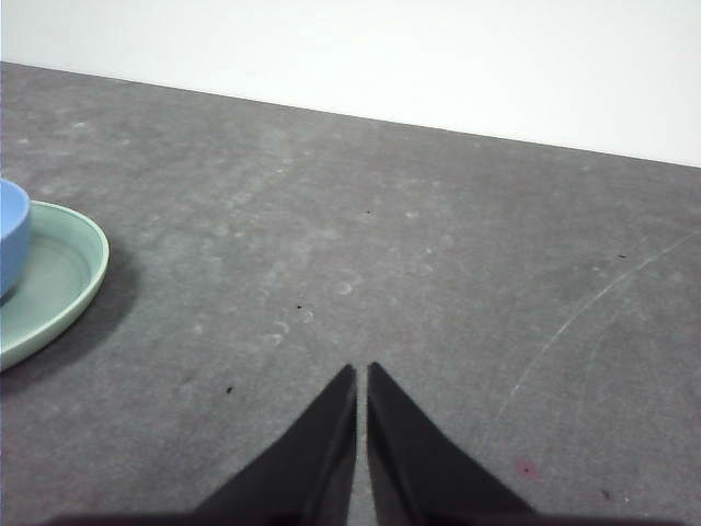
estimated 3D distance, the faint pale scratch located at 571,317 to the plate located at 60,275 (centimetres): 35.5
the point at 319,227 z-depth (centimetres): 42.9
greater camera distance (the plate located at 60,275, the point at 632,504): plate located at 60,275
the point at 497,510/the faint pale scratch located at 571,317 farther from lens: faint pale scratch located at 571,317
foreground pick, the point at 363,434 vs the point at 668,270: point at 363,434
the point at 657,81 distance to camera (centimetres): 62.4
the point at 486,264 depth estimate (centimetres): 40.3
